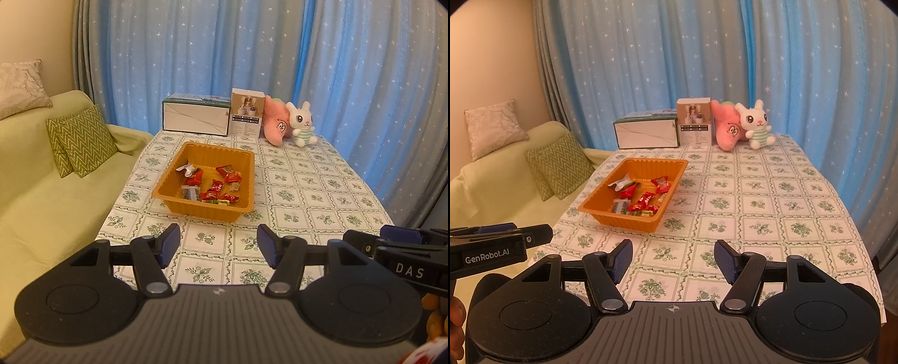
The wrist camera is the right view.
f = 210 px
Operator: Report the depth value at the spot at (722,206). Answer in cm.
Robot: 52.8 cm
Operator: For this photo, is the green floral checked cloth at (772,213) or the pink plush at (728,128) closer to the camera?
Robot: The green floral checked cloth
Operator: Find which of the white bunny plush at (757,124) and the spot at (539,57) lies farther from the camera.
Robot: The spot at (539,57)
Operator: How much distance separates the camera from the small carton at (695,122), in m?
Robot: 0.796 m
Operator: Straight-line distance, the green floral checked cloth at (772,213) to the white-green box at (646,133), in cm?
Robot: 59.4 cm
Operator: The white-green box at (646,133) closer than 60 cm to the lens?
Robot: No
